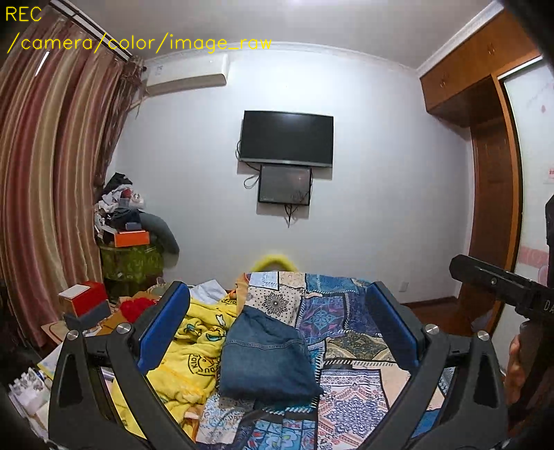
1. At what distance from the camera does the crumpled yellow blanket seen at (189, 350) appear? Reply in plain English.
That's 1.6 ft.
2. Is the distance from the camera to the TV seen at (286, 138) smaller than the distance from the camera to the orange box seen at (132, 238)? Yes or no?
no
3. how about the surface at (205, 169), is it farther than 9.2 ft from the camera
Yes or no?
no
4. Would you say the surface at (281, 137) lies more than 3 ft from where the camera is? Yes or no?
yes
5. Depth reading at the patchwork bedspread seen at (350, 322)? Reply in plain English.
Around 2.3 ft.
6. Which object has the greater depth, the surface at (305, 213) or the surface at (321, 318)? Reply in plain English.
The surface at (305, 213) is the more distant one.
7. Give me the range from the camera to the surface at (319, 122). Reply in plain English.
I'd say 5.0 ft.
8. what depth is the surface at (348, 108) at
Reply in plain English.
I'd say 5.2 ft.
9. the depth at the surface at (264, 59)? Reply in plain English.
5.0 ft.
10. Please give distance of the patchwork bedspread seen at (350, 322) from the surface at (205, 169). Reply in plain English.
Estimated: 4.9 ft.
